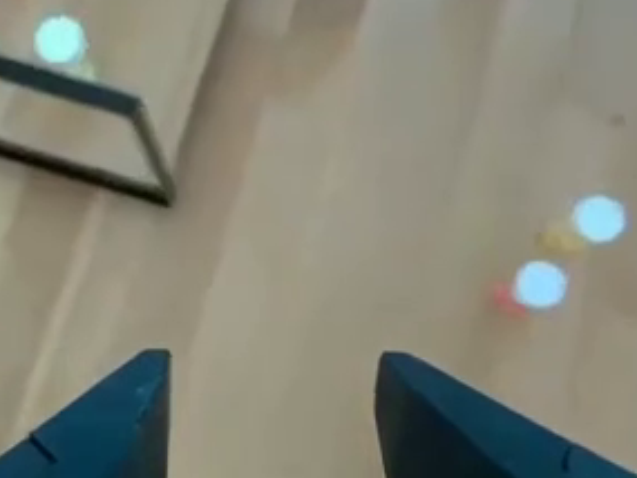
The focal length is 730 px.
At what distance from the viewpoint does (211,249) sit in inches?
18.82

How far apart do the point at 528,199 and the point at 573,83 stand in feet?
0.291

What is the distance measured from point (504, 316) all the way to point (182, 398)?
0.216 meters

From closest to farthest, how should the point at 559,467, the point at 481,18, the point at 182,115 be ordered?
1. the point at 559,467
2. the point at 182,115
3. the point at 481,18

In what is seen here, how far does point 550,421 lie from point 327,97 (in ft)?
0.844

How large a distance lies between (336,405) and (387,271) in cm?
9.4

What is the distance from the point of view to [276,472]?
0.456 meters

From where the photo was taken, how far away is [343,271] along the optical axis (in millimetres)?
485

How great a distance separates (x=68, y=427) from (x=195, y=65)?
40.2cm

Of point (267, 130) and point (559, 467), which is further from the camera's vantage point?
point (267, 130)

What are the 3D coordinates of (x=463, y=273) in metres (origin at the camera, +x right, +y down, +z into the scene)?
(0.093, 0.023, 0.494)

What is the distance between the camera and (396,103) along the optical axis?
51.1cm

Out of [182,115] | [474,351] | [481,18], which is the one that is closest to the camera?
[182,115]

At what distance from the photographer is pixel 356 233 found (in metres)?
0.491

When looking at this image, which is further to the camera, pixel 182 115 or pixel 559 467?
pixel 182 115

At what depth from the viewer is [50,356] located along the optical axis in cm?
45.3

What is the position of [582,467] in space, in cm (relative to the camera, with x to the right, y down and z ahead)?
(2.5, 2.2, 7.3)

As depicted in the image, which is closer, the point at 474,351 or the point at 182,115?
the point at 182,115

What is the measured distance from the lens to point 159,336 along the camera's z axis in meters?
0.463

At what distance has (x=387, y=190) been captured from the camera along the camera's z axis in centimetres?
49.9

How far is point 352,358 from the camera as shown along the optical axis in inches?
18.72

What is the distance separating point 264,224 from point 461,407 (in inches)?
15.84

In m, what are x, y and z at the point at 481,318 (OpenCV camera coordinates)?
(0.104, 0.052, 0.490)
